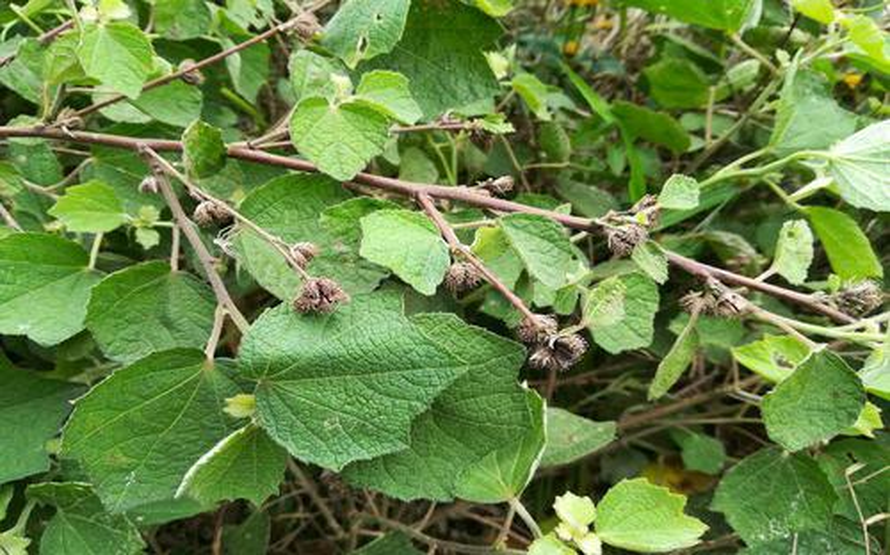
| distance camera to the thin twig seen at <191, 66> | 333 mm |
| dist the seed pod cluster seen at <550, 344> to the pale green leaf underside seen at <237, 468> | 69 mm |
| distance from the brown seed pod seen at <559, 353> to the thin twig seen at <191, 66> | 121 mm |
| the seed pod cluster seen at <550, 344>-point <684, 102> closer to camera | the seed pod cluster seen at <550, 344> |
